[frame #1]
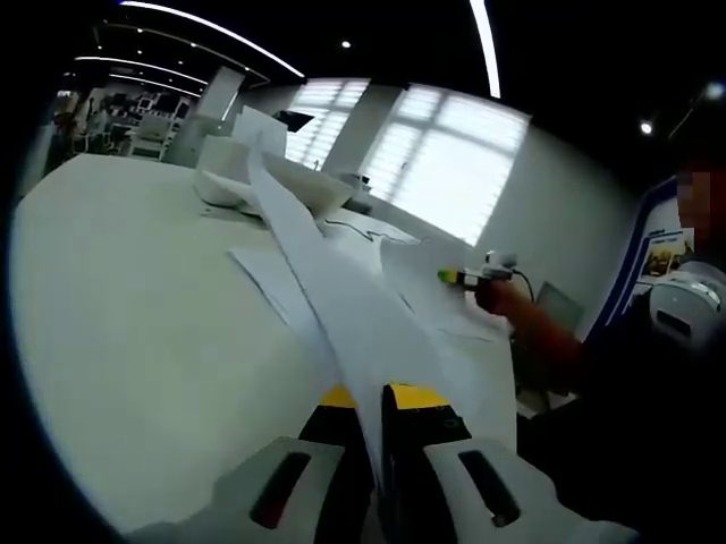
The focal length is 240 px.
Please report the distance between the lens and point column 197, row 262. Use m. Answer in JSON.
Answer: {"estimate_m": 0.22}
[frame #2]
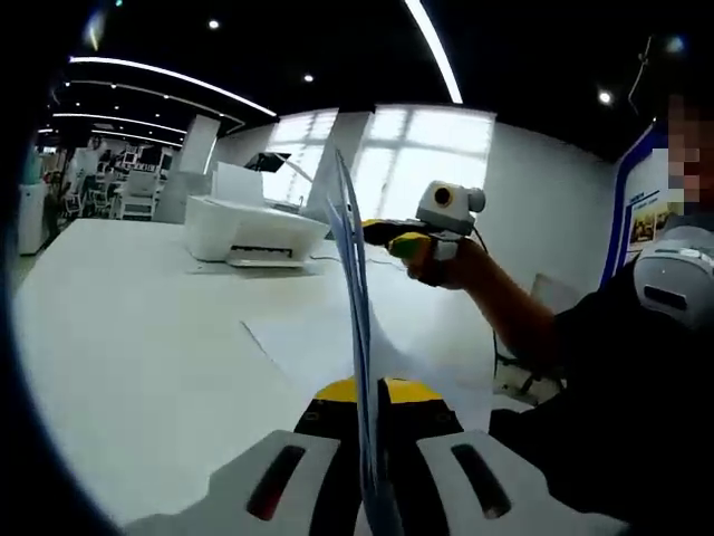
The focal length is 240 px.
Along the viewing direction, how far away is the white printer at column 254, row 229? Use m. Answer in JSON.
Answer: {"estimate_m": 0.56}
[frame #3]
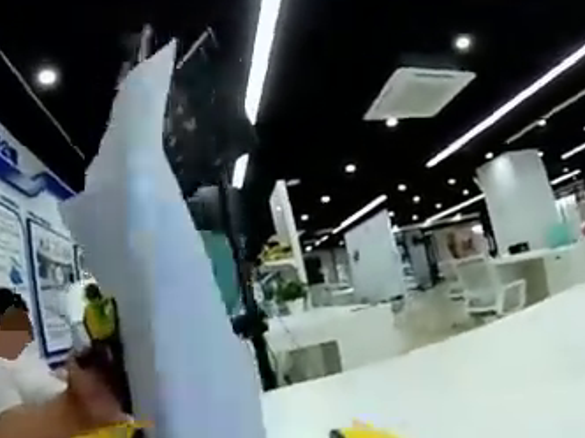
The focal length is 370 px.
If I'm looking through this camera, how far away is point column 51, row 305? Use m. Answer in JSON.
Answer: {"estimate_m": 2.46}
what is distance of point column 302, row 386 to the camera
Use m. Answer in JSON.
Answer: {"estimate_m": 0.63}
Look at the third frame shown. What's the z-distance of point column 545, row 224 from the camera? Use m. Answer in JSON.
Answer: {"estimate_m": 4.93}
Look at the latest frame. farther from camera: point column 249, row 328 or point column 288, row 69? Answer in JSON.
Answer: {"estimate": "point column 288, row 69"}
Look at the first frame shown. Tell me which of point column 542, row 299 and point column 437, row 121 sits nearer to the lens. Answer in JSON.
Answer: {"estimate": "point column 542, row 299"}
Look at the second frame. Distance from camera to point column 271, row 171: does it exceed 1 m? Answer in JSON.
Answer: {"estimate": true}
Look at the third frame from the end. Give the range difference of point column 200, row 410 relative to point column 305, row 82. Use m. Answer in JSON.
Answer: {"estimate_m": -3.30}
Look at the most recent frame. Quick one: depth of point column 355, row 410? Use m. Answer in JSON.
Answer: {"estimate_m": 0.44}
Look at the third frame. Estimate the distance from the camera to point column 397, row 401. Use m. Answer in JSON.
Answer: {"estimate_m": 0.44}
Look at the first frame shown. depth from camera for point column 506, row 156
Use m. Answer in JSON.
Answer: {"estimate_m": 2.15}
